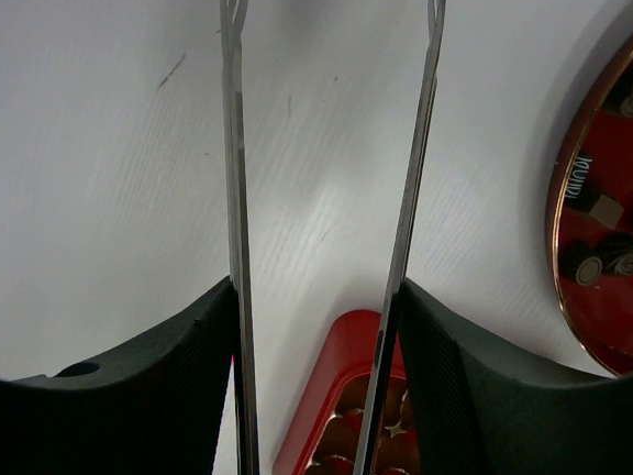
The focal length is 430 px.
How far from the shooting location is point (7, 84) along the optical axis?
23.3 cm

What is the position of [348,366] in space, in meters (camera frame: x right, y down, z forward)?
(0.018, 0.073, 0.245)

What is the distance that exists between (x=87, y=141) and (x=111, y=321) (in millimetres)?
121

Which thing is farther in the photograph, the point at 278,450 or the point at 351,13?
the point at 278,450

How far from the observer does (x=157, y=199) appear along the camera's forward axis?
26.0 centimetres

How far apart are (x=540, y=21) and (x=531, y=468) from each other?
0.24 m

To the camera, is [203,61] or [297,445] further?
[297,445]

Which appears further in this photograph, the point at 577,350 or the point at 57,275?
the point at 577,350

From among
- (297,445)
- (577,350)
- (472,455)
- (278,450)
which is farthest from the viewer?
(278,450)

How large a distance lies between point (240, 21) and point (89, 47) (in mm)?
81

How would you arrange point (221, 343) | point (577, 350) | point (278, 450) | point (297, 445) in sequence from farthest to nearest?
1. point (278, 450)
2. point (577, 350)
3. point (297, 445)
4. point (221, 343)

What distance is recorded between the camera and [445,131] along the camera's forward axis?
246mm

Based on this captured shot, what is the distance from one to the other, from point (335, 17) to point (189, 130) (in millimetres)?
100

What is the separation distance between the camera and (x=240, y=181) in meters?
0.26

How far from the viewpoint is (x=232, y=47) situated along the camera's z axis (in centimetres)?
22.7

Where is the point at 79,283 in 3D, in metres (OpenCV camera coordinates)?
(-0.153, 0.029, 0.281)

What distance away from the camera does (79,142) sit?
0.805 feet

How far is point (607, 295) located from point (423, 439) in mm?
247

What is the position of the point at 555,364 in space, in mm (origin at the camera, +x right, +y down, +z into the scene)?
(43, 23, 77)

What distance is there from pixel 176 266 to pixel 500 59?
22.7 centimetres

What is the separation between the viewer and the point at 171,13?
22.1cm

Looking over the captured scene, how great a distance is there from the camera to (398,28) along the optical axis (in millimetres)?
225

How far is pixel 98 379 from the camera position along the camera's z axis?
0.211ft
